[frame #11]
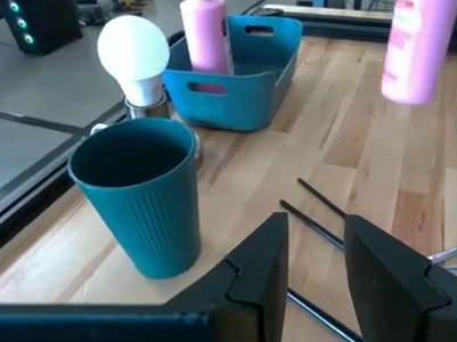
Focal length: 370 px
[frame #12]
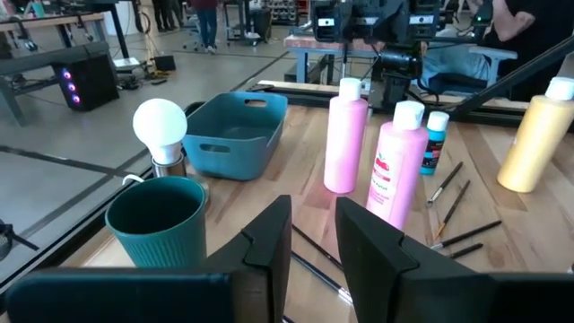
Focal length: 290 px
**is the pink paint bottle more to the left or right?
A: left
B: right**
B

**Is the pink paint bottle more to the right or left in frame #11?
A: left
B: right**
B

